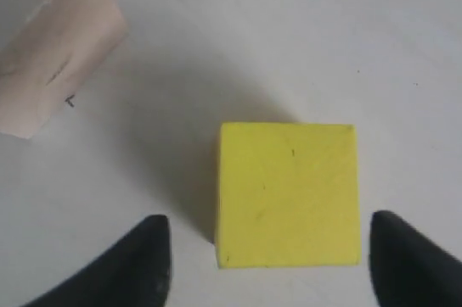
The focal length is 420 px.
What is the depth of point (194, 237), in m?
0.23
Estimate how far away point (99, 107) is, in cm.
22.8
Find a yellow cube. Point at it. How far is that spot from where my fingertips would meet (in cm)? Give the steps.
Where the fingertips would meet: pixel (270, 245), depth: about 12.0 cm
Yellow cube: pixel (288, 211), depth: about 17.4 cm
Ahead = object depth - fingertip depth = 17.4 - 12.0 = 5.4 cm
Right of the fingertips: about 0.8 cm
Down from the fingertips: about 0.1 cm
Straight-line distance = sqrt(ahead^2 + right^2 + down^2) = sqrt(5.4^2 + 0.8^2 + 0.1^2) = 5.5 cm
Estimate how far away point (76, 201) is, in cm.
22.0
